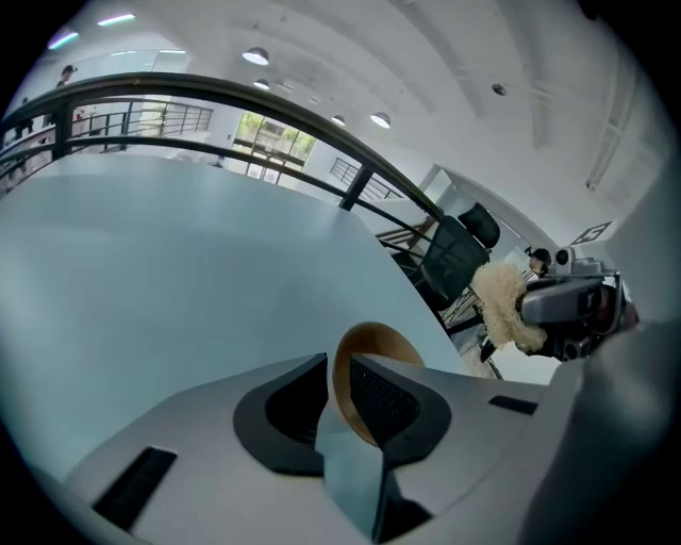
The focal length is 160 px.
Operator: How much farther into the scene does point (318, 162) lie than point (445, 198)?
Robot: 165.4 cm
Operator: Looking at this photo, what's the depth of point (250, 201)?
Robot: 32.8 cm
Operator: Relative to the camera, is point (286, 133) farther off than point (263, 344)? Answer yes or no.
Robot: yes
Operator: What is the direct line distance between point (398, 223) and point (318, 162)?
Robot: 671.0 cm
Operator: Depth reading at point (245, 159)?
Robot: 47.0 cm
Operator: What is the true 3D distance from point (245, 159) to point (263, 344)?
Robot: 64.9 cm
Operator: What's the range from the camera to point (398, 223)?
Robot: 100.6 cm
